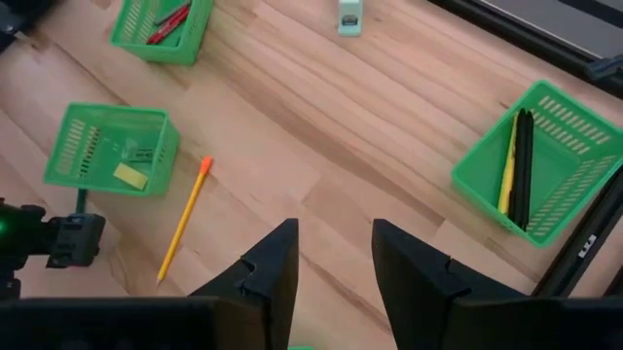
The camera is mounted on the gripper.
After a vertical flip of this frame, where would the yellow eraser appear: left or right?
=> left
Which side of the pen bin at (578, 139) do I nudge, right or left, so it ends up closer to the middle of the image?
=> right
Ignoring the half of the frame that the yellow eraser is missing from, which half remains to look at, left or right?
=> left
